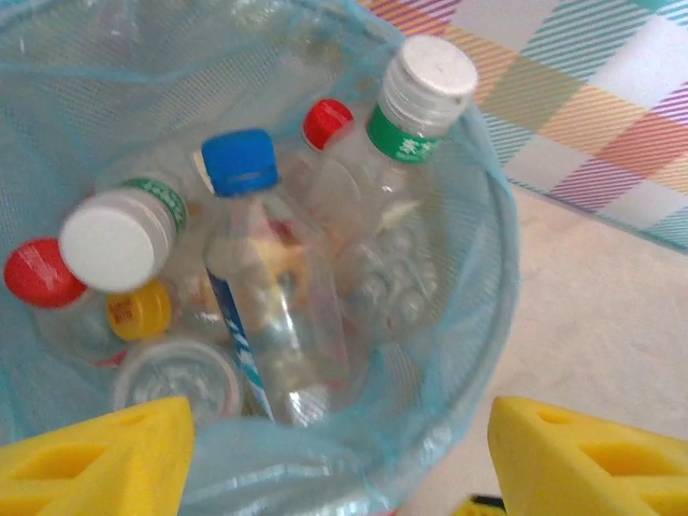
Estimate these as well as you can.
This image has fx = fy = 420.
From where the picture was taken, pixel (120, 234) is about 16.8 cm away.
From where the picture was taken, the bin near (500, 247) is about 20.1 cm away.
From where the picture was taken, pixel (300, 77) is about 27.3 cm away.
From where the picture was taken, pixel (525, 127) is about 55.4 cm away.
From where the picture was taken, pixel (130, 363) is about 19.6 cm away.
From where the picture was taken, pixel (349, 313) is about 22.6 cm away.
